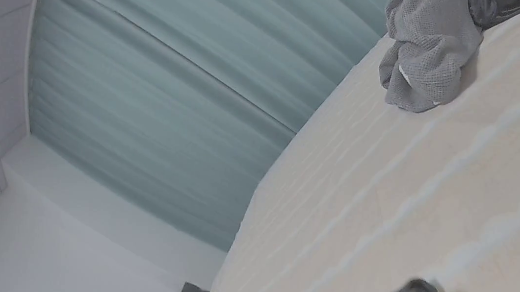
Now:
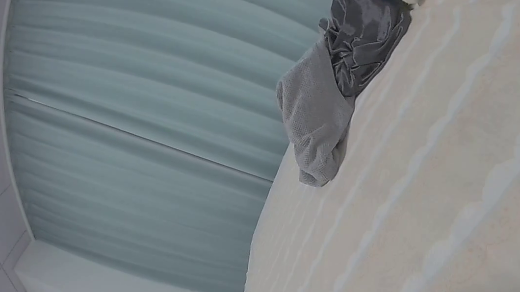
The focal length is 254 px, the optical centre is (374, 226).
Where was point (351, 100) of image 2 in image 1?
[480, 30]
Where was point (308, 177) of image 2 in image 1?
[406, 94]
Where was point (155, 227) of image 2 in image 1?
[156, 151]
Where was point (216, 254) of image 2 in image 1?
[211, 196]
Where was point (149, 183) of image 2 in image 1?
[163, 102]
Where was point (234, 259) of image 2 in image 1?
[229, 208]
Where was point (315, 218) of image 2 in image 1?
[407, 146]
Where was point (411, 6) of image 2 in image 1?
out of view
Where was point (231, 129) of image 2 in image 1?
[268, 67]
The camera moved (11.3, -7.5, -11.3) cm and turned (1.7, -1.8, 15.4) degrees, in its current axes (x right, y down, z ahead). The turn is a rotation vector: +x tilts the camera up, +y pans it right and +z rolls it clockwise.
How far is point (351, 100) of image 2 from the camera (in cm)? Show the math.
Same point in image 1: (480, 30)
Lens distortion: too large to triangulate
Depth by eye ≈ 39.1 cm
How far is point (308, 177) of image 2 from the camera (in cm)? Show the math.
Same point in image 1: (406, 94)
Lens distortion: too large to triangulate
Depth by eye ≈ 41.1 cm
